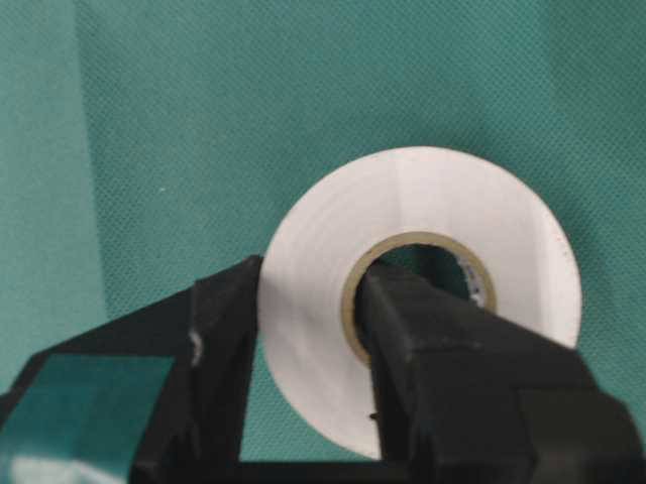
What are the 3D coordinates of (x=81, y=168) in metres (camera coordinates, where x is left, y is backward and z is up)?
(0.064, -0.178, 0.022)

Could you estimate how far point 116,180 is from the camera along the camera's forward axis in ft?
0.58

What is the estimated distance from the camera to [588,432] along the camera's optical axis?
79 millimetres

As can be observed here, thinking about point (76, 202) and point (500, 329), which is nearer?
point (500, 329)

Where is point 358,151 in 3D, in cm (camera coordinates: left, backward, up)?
(-1.1, -17.3, 2.6)

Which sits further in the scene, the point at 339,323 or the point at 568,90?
the point at 568,90

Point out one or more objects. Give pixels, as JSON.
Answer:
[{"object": "white roll", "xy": [454, 197]}]

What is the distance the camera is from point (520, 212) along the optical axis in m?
0.14

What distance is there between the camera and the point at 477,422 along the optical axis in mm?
79

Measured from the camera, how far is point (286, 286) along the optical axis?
0.458ft

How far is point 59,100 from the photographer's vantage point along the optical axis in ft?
0.58

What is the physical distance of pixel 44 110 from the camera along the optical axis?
17.7cm

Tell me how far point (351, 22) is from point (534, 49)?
4.7 cm

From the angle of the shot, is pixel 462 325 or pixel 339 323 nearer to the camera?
pixel 462 325

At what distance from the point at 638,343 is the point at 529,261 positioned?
0.06 meters

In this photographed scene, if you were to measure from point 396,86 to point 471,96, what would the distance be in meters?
0.02

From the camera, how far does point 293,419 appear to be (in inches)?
6.97

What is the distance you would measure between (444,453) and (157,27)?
140 millimetres
